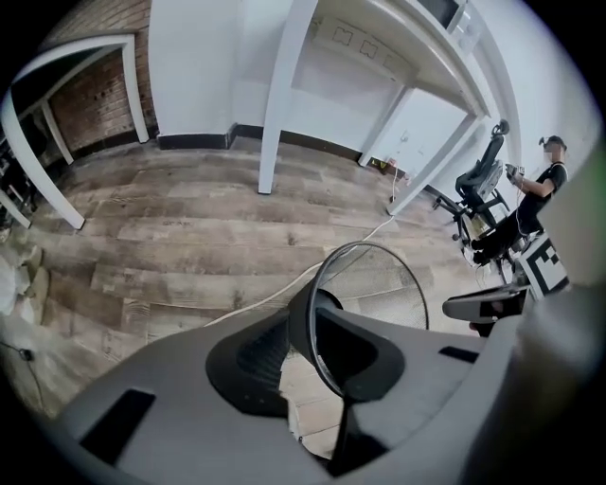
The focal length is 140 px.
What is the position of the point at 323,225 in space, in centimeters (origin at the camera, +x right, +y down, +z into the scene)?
(9.2, -5.8, 57.4)

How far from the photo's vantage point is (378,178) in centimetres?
101.4

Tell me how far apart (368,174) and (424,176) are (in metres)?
0.496

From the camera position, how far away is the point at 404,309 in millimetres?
481

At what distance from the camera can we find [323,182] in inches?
29.07

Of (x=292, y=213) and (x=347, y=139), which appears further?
(x=347, y=139)

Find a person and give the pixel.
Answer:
(542,185)

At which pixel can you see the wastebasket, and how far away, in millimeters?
(379, 284), 508 millimeters

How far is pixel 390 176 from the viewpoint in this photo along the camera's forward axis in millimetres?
1141

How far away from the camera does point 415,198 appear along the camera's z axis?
107.8cm

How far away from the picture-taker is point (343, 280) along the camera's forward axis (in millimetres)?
474

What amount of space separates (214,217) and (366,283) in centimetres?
60.3

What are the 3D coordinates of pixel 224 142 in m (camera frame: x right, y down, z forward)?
(-0.410, -0.529, 0.631)

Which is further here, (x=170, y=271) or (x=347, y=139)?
(x=347, y=139)

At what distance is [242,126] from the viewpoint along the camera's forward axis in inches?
28.22

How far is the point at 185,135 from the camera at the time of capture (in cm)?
53.6

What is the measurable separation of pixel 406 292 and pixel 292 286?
1.693 ft

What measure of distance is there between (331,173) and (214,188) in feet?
2.121

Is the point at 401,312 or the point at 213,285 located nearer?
the point at 213,285
